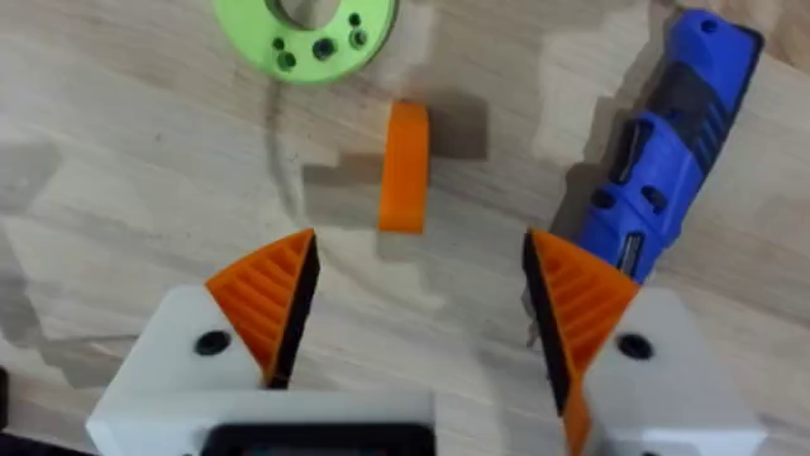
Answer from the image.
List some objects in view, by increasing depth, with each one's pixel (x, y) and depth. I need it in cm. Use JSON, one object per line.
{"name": "orange plastic block", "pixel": [403, 202], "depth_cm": 19.7}
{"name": "green plastic ring", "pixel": [258, 29], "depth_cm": 22.7}
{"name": "blue electric screwdriver", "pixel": [667, 152], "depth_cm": 23.6}

